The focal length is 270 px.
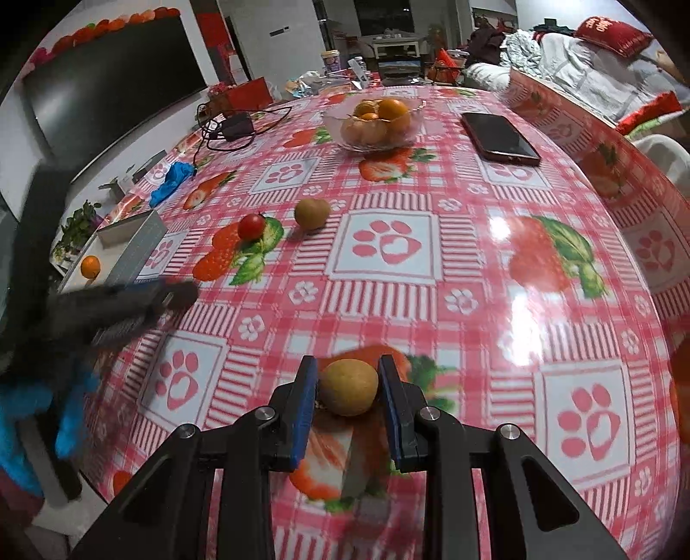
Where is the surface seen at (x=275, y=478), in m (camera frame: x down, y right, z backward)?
(0.089, -0.035, -0.103)

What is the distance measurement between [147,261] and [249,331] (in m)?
0.20

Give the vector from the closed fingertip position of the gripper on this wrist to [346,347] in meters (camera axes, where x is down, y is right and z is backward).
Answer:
(-0.009, -0.001, -0.011)

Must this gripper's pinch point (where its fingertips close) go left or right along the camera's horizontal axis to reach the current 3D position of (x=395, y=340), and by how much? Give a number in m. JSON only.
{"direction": "right", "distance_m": 0.024}

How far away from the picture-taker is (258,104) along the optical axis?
2112mm

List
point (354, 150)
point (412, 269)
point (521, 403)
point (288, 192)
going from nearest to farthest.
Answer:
1. point (521, 403)
2. point (412, 269)
3. point (288, 192)
4. point (354, 150)

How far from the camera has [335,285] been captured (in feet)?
0.54

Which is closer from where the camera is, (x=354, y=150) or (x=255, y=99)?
(x=354, y=150)

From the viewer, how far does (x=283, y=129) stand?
0.40m

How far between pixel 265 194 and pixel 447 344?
9.09 inches

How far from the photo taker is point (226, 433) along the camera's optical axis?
69 mm

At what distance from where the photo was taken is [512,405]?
10.3 cm

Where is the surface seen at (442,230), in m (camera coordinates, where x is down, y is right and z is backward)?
(-0.046, 0.068, -0.178)

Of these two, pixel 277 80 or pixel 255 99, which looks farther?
pixel 277 80

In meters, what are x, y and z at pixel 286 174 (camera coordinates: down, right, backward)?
(-0.139, -0.071, -0.278)

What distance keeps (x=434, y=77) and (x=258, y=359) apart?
8.416 ft

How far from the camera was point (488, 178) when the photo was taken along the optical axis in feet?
0.69

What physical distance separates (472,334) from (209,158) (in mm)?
521

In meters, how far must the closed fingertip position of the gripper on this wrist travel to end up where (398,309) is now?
0.04

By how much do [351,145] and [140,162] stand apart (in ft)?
7.45

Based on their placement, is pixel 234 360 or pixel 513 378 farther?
pixel 234 360

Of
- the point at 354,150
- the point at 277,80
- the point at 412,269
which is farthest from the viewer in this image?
the point at 277,80

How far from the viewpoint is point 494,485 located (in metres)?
0.05

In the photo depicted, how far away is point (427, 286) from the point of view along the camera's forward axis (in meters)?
0.15

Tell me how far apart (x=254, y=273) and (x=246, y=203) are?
0.11m

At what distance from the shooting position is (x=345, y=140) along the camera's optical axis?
26.1cm

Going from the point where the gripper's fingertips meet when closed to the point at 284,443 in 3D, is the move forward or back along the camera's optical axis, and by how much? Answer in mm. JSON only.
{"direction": "back", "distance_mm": 62}
